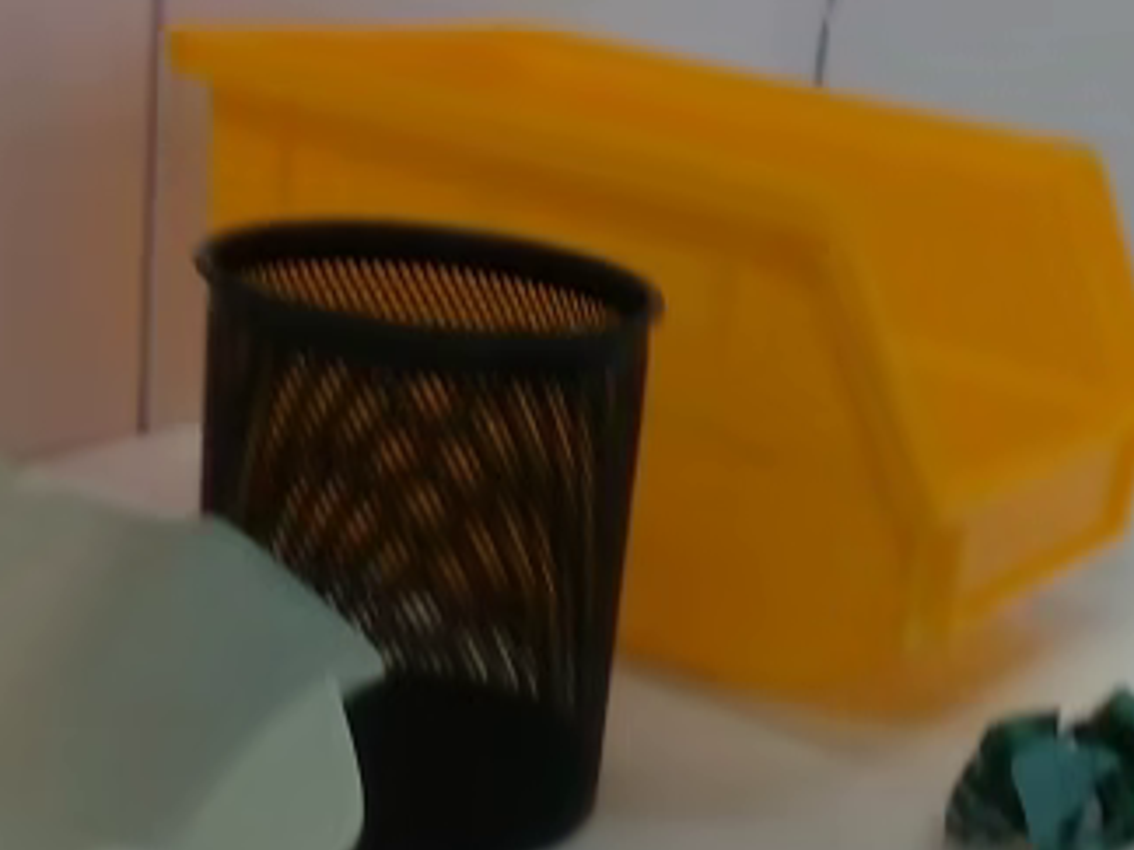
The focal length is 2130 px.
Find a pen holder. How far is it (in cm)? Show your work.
Position in the image: (432, 585)
Edges: (257, 545), (628, 545)
Span in the image = 628 - 257 = 371 px
True span ≈ 6.6 cm
Depth = focal length × true span / span in the image = 2130 × 6.6 / 371 = 37.9 cm
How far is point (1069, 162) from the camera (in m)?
0.543
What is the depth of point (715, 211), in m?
0.448
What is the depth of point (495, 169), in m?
0.473
